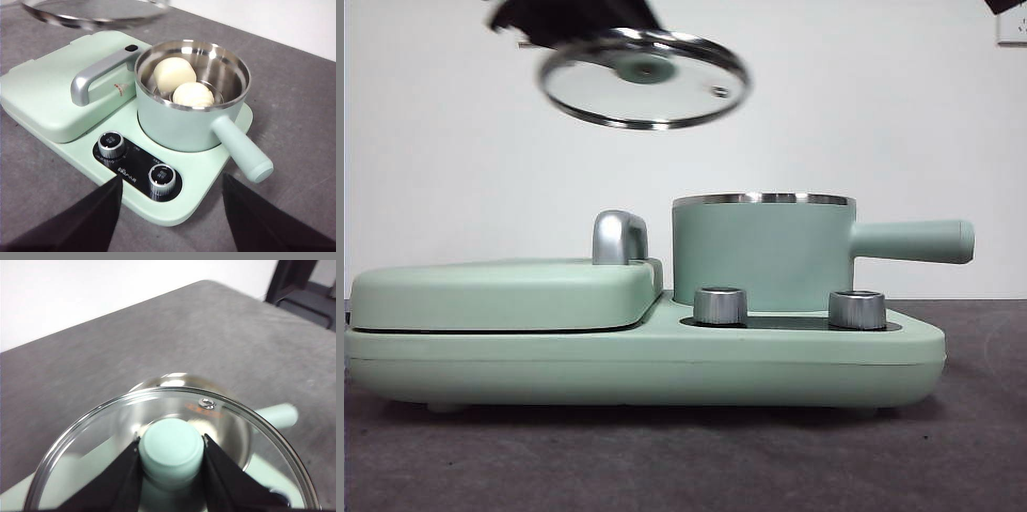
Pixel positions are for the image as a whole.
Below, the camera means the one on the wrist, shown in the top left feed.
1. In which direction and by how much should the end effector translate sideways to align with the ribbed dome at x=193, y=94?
Right 1 inch.
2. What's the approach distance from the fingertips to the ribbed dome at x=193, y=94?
About 8 inches.
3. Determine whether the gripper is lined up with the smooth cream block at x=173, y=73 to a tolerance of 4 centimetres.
Yes.
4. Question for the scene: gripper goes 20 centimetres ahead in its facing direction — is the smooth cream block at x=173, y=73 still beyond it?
Yes.
